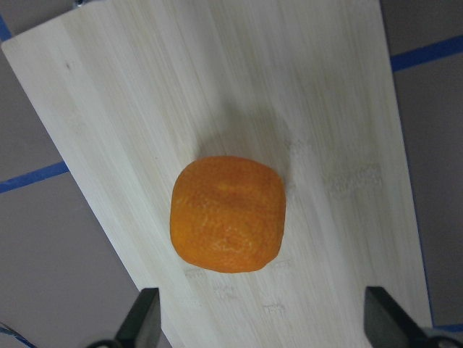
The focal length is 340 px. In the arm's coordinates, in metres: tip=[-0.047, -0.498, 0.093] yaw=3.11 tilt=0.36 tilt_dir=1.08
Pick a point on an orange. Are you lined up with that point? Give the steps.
Orange: at (228, 199)
Spot straight below the gripper: (264, 255)
Offset right in the picture: about -0.021 m
Offset up in the picture: about 0.030 m
Picture right, in the arm's axes = (cos(yaw), sin(yaw)) = (cos(3.11), sin(3.11)) = (-1.000, 0.032)
Picture up, in the arm's axes = (-sin(yaw), cos(yaw)) = (-0.032, -1.000)
Move = offset right * picture right + offset up * picture up = -0.021 * (-1.000, 0.032) + 0.030 * (-0.032, -1.000) = (0.020, -0.031) m
Goal = tip + move = (-0.047, -0.498) + (0.020, -0.031) = (-0.027, -0.529) m
Length of the move = sqrt(0.020^2 + (-0.031)^2) = 0.037 m
Lined up (within 0.02 m)? 0.037 >= 0.02, so no
